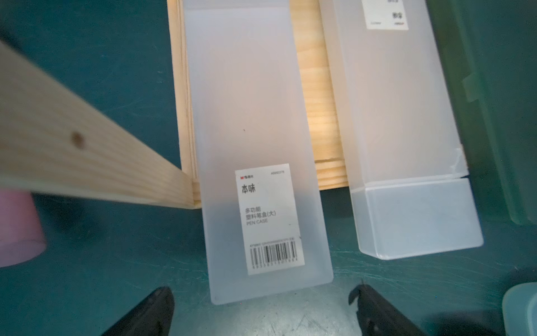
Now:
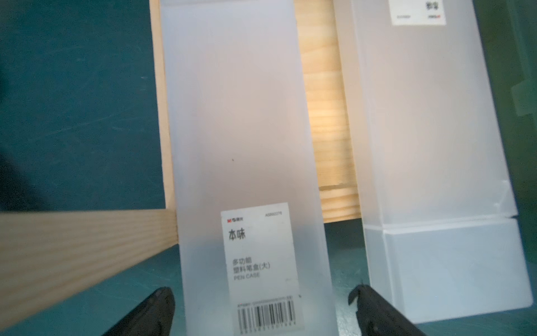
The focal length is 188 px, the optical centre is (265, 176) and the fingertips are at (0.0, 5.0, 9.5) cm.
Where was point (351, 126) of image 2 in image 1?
[338, 111]
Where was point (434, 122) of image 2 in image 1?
[403, 105]
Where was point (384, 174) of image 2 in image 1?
[365, 146]
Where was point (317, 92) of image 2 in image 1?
[310, 83]
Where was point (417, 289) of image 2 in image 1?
[393, 232]
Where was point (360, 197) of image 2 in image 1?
[347, 168]
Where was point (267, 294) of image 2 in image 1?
[273, 236]
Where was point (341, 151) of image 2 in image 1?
[330, 132]
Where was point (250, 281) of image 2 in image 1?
[260, 226]
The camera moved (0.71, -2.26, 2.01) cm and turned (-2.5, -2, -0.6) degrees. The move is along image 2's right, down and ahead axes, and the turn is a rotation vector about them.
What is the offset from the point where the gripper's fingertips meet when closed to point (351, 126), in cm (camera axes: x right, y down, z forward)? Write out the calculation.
Same point in image 1: (338, 111)
Lens distortion: small, but non-square pixels can throw off triangulation
Depth ≈ 12.1 cm
Right of the camera ≈ 5.6 cm
Down from the camera ≈ -3.0 cm
Offset = (right, down, depth) - fingertips = (5.6, -3.0, 12.1) - (0.0, 5.0, 9.5) = (5.6, -8.0, 2.6) cm
Between the fingers? no
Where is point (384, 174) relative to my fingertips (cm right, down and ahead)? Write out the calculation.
Same point in image 1: (365, 146)
Lens distortion: small
With the camera's turn undone = (365, 146) rotated by (2.5, 2, 0.6) degrees = (375, 138)
Shift in y = 138 - 174 = -36 px
Pixels from centre = 138 - 176 = -38 px
Depth = (focal length × move down - pixels from centre × move ahead) / shift = (188 × (-2.26) - (-38) × 2.01) / (-36) = (-424.88 - (-76.38)) / (-36) = -348.5 / (-36) = 9.7 cm
Right of the camera = (x - centre x) × depth / focal length = (384 - 265) × 9.7 / 188 = 6.1 cm
Down from the camera = (y - centre y) × depth / focal length = (174 - 176) × 9.7 / 188 = -0.1 cm
Offset = (right, down, depth) - fingertips = (6.1, -0.1, 9.7) - (0.0, 5.0, 9.5) = (6.1, -5.1, 0.2) cm
Between the fingers? no
